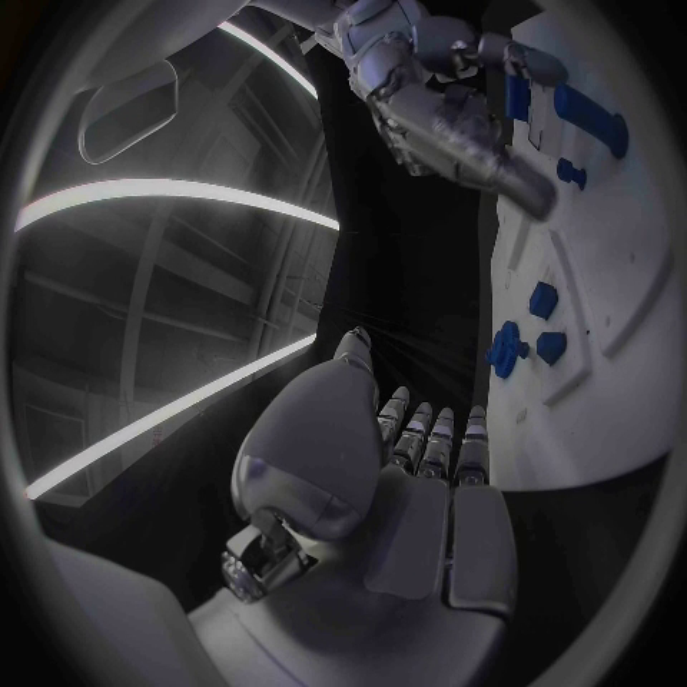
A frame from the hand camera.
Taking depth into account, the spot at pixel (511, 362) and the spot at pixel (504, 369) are 1.0 cm apart.
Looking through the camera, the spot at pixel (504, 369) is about 16.1 cm away.
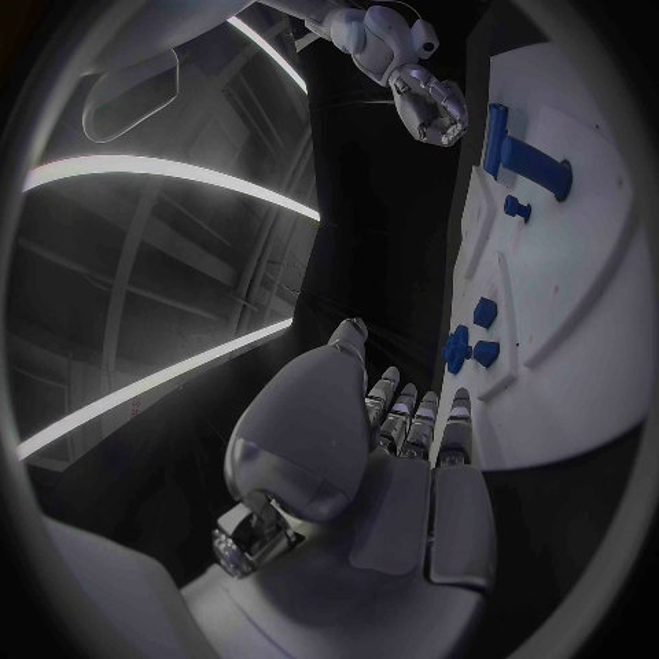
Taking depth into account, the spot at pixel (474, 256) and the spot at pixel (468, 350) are 11.0 cm apart.
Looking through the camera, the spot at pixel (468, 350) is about 14.8 cm away.
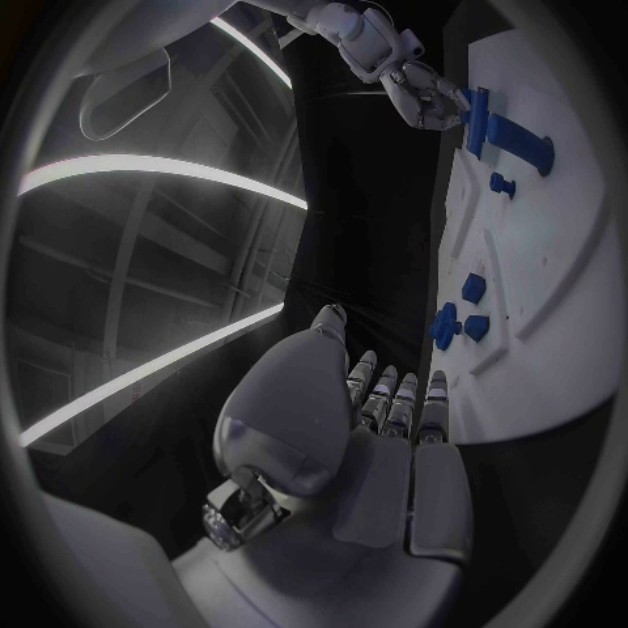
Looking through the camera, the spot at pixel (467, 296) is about 11.8 cm away.
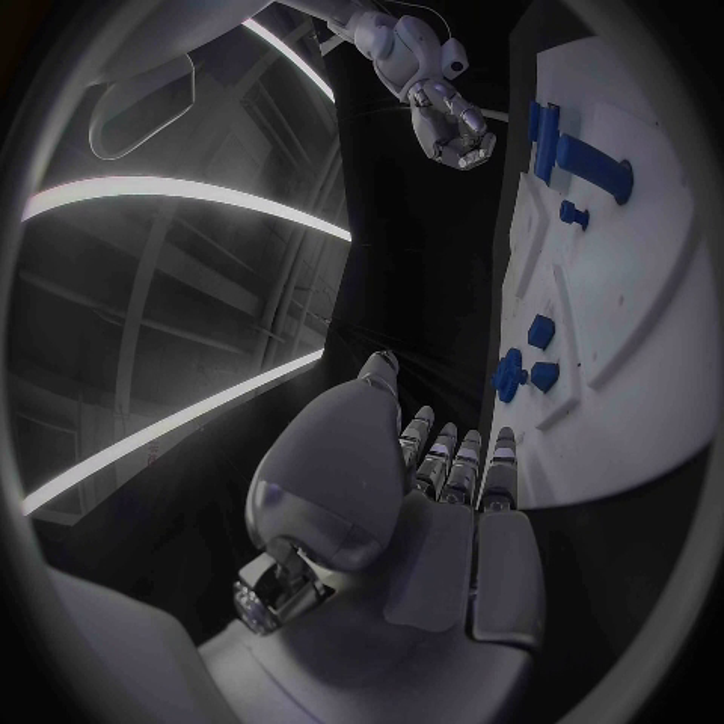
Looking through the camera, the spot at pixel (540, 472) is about 9.8 cm away.
